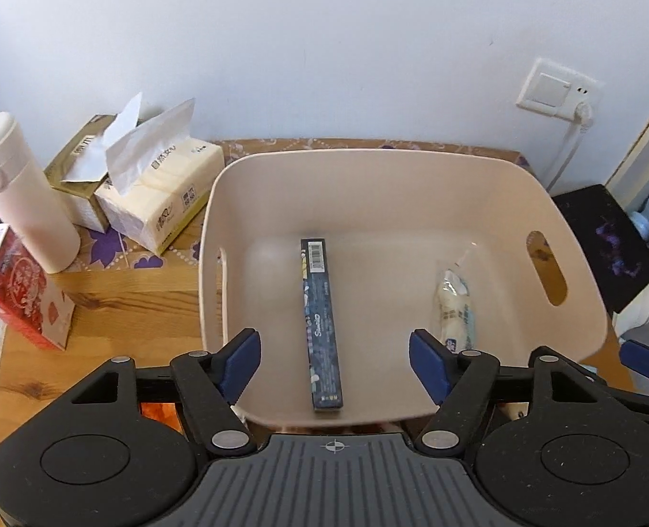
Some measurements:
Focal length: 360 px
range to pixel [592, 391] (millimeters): 66
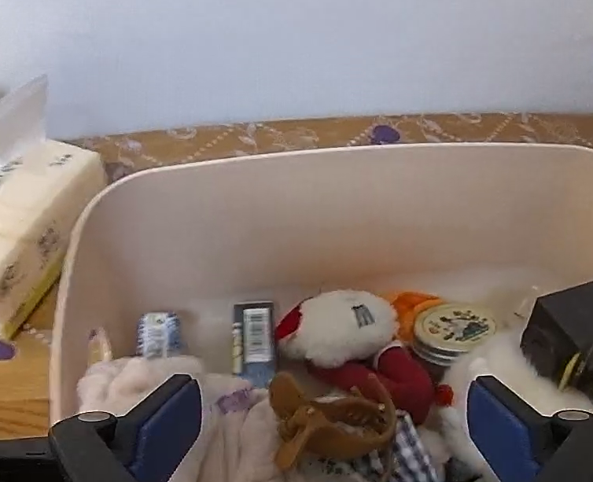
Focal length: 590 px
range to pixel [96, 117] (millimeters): 452
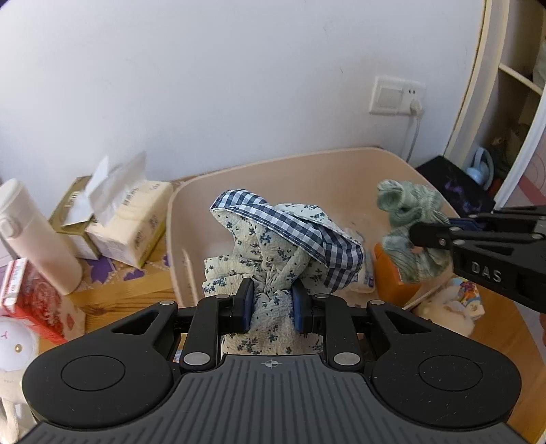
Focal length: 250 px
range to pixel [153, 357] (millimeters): 57
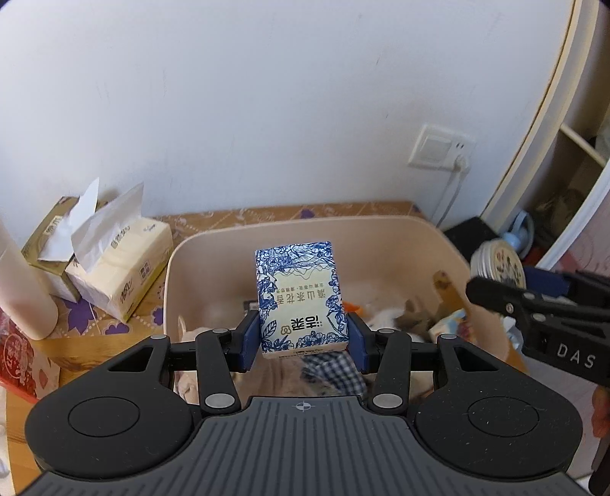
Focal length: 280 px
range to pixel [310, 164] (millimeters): 425
